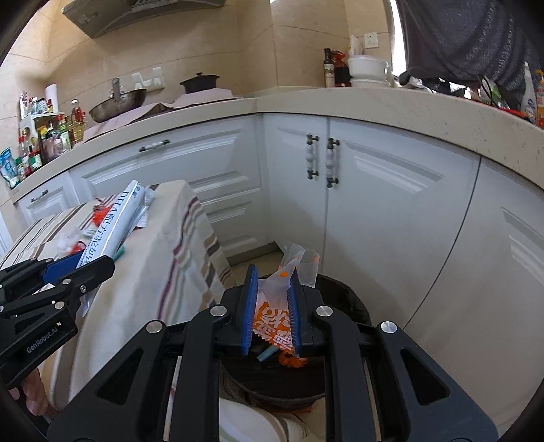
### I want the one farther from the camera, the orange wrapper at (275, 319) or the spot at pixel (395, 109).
spot at pixel (395, 109)

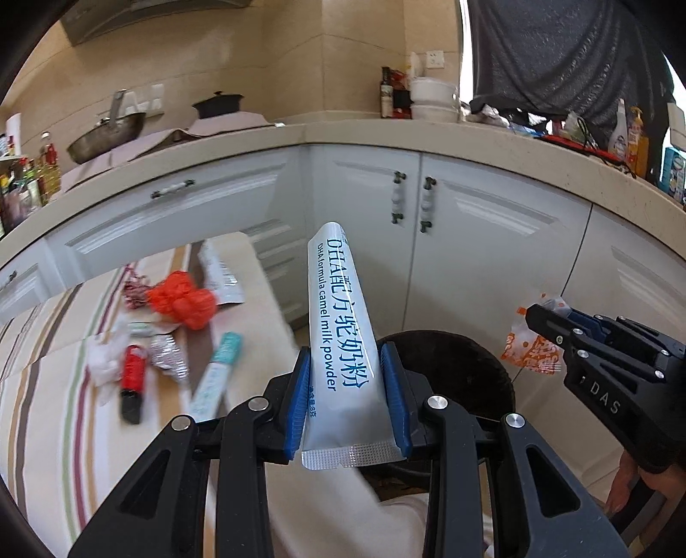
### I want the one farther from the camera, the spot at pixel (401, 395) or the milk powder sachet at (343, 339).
milk powder sachet at (343, 339)

